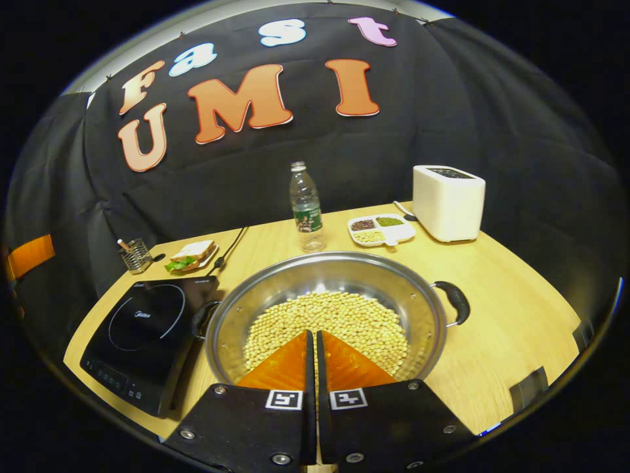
1. Find a steel pot. Give the pixel, then the depth in millimeters. It may not be in the frame, in which case answer 'none'.
(348, 269), 334 mm
2. What depth does the camera see the white toaster at? It may not be in the frame, in which case answer 'none'.
387 mm, roughly.
3. What's the distance from my viewpoint to the spot at (304, 213)?
About 464 mm.
4. What distance separates the spot at (304, 308) from the camera?
About 316 mm from the camera.
